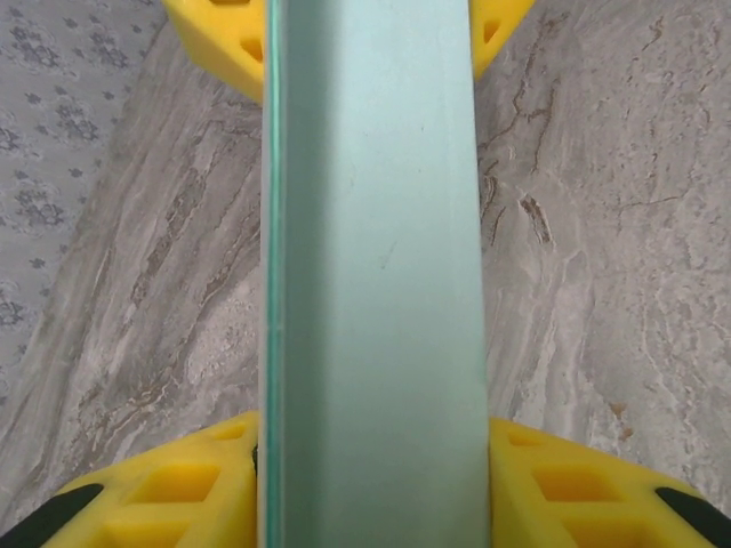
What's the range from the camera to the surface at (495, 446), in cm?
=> The surface at (495, 446) sits about 7.7 cm away.
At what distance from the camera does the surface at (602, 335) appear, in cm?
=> That's 15.2 cm.
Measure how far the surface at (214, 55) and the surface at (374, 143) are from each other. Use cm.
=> Roughly 6.3 cm in a straight line.
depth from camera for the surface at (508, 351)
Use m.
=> Roughly 0.169 m.
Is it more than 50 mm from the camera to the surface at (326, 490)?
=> Yes.
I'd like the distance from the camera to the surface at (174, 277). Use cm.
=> Maybe 33.2 cm.
